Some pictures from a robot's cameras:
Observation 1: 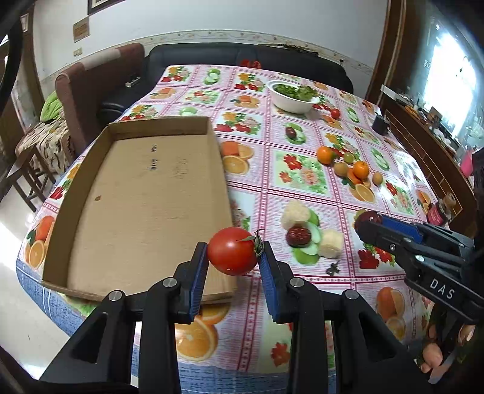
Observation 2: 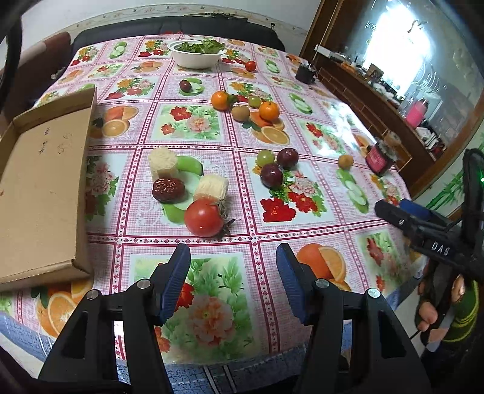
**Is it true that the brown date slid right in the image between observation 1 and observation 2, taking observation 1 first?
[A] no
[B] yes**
A

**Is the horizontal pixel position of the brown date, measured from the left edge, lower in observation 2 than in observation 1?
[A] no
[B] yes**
B

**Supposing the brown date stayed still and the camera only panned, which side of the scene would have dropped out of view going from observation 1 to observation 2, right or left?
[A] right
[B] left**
B

